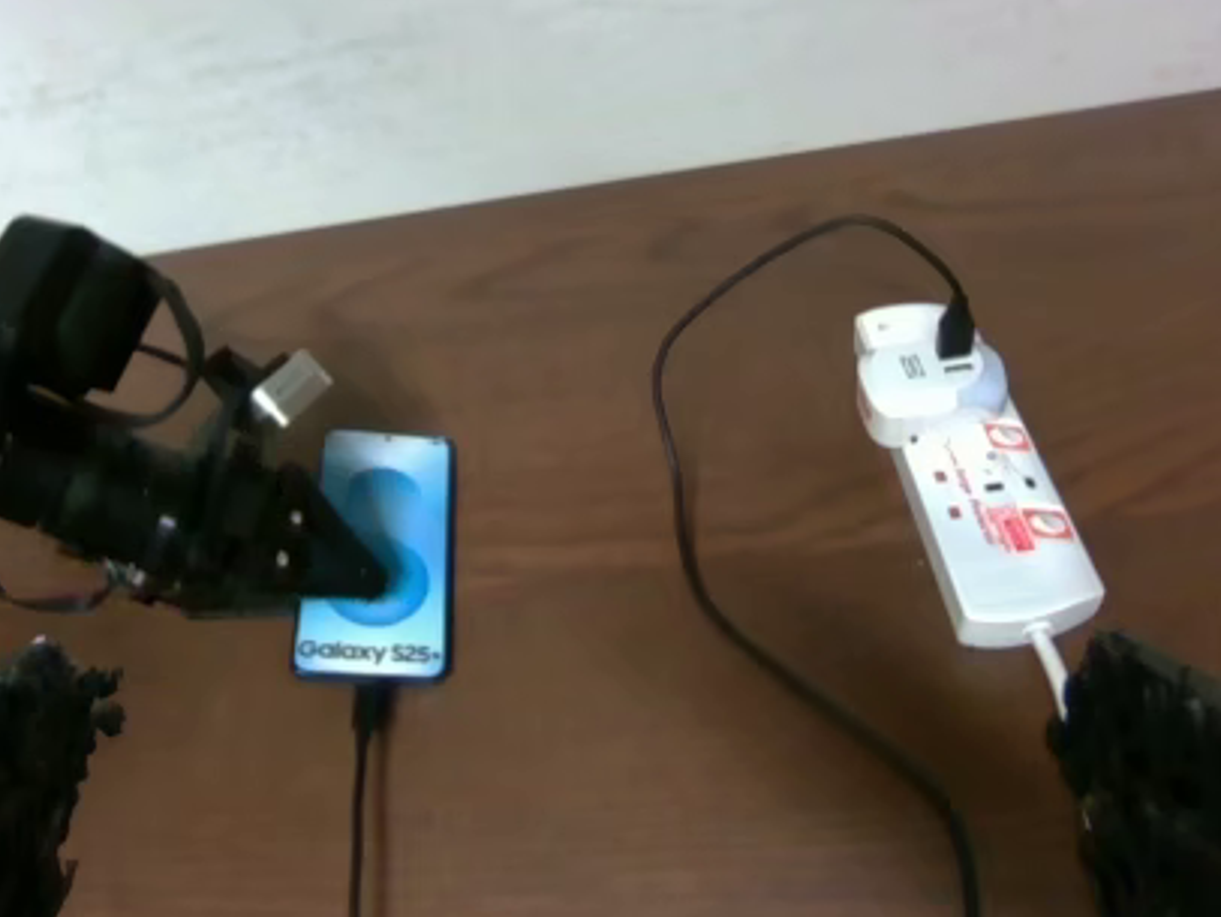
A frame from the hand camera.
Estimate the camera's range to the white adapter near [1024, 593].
about 0.423 meters
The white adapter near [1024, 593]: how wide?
about 0.067 meters
